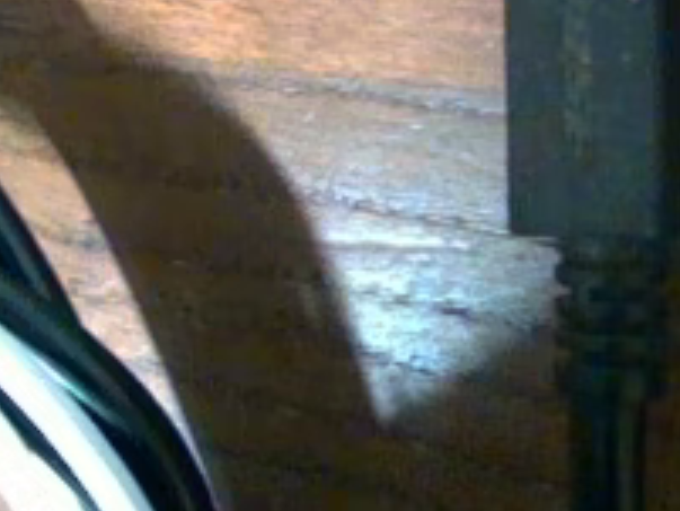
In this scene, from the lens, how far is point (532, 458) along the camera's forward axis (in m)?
0.082

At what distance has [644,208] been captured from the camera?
71mm

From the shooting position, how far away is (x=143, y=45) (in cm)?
9.0

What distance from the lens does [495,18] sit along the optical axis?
0.078 m

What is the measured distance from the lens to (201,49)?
0.088 metres

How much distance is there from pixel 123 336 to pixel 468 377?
0.101ft

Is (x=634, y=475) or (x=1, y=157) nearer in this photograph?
(x=634, y=475)

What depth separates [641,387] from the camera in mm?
76

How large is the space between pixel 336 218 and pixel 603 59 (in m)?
0.023

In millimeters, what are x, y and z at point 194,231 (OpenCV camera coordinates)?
(-12, -2, 91)

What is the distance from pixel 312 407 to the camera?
0.291 feet

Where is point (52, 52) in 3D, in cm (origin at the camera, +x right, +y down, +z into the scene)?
(-2.5, -1.8, 9.4)

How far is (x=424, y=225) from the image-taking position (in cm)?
8.2

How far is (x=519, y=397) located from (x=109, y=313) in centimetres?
3.6

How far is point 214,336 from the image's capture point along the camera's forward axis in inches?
3.60

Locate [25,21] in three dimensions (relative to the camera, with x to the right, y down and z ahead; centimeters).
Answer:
(-2.8, -2.0, 9.4)
